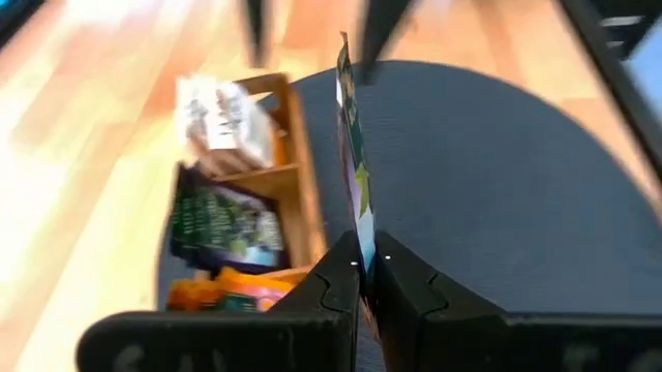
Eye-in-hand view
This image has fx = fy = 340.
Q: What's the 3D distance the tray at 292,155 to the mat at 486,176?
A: 6.4 inches.
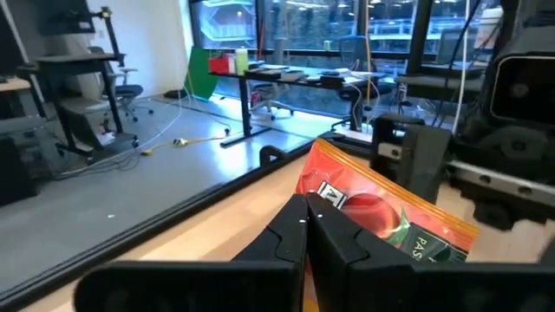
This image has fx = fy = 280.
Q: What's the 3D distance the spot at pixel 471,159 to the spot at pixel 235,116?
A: 156.3 inches.
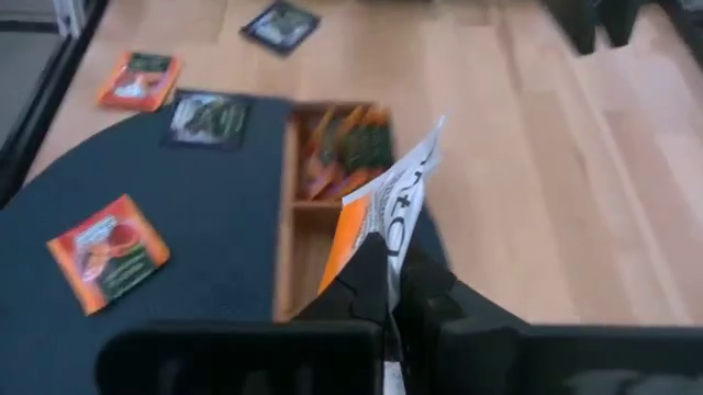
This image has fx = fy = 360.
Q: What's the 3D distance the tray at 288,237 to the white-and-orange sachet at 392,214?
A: 6.3 inches.
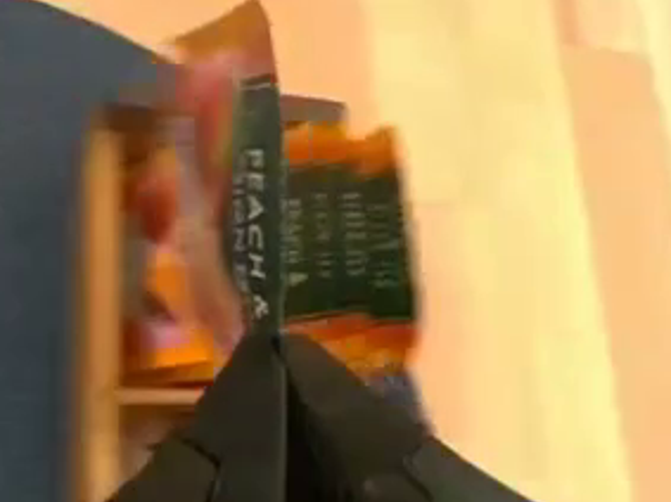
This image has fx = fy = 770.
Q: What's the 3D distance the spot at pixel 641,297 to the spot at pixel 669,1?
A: 6.1 inches.
